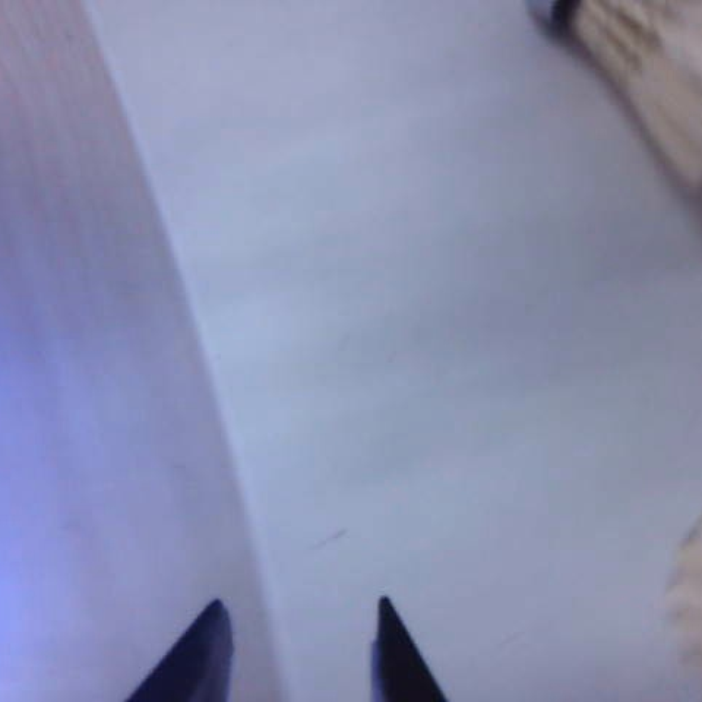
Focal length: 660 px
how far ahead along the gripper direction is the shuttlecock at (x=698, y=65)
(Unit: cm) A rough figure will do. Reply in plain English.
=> Roughly 14 cm ahead of the tips.
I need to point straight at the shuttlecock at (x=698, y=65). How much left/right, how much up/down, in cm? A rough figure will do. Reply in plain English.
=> That's 10 cm to the right and 5 cm up.
